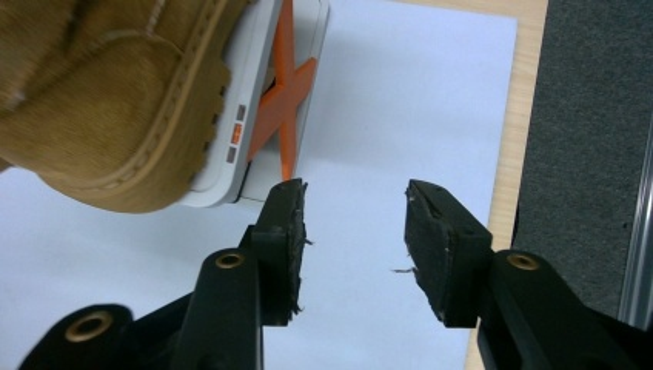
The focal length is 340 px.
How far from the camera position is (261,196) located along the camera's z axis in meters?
0.366

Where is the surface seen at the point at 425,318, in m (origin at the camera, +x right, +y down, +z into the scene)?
(0.104, 0.140, 0.349)

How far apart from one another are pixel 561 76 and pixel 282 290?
1.175 m

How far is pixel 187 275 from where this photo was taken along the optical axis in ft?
1.232

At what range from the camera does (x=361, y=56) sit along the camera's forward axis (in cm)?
37.9

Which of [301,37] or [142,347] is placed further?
[301,37]

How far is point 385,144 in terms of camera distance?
368mm

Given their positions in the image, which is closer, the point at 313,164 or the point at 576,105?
the point at 313,164

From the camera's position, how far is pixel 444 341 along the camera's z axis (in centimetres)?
34.5

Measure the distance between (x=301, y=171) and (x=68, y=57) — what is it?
9.87 inches

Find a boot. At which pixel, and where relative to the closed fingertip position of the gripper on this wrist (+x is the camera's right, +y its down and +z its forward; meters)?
(108, 116), offset (-0.109, -0.038, 0.041)

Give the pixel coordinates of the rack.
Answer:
[254, 131]

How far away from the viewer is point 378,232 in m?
0.361

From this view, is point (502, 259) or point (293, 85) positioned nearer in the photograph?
point (502, 259)

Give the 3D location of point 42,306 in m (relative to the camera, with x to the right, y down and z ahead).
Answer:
(-0.331, 0.142, 0.388)

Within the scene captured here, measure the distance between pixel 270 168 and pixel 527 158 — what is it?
86.7 centimetres

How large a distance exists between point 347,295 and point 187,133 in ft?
0.819

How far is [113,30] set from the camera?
14.9cm

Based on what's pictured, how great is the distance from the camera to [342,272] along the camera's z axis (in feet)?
1.183
